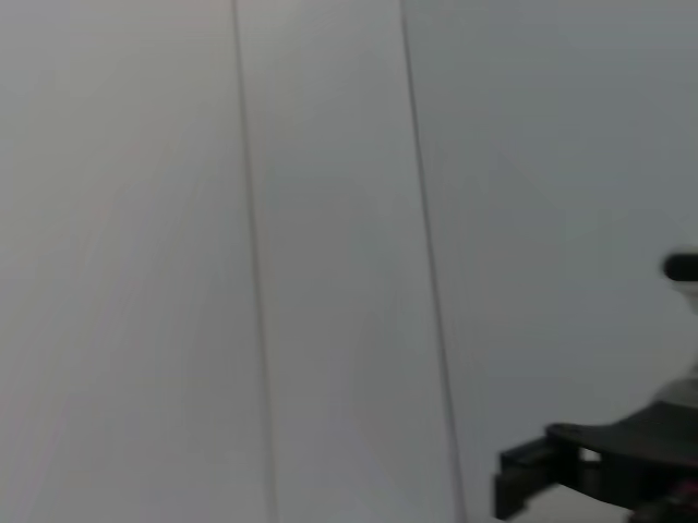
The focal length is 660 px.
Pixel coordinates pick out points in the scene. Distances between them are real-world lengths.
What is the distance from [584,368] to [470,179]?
0.936 feet

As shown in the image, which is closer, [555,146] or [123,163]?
[123,163]

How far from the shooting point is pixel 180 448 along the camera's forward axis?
1.764 feet

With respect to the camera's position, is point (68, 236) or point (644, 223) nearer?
point (68, 236)

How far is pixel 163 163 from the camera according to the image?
56.6 cm

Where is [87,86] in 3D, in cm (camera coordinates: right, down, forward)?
(-19.6, -13.8, 51.7)

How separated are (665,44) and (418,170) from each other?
334mm

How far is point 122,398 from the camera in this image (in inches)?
19.75

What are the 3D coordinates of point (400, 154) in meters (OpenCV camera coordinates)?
(0.081, -0.152, 0.912)

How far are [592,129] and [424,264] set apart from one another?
276 millimetres

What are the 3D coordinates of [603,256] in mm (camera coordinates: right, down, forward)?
(326, -10, 833)

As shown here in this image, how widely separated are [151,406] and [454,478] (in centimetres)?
51.6

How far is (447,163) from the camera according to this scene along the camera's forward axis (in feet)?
3.00

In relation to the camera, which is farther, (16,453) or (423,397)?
(423,397)

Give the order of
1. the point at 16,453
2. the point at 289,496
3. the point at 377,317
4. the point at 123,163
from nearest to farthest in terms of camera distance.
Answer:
the point at 16,453 < the point at 123,163 < the point at 289,496 < the point at 377,317

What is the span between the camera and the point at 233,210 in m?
0.63

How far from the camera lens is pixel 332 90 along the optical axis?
2.593 feet

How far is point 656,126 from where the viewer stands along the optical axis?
0.81m

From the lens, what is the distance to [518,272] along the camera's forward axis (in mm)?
876

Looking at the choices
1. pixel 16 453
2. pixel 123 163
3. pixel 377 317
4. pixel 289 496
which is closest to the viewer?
pixel 16 453

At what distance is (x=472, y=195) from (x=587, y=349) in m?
0.25

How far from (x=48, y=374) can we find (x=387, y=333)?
448 mm

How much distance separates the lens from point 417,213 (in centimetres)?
93.6
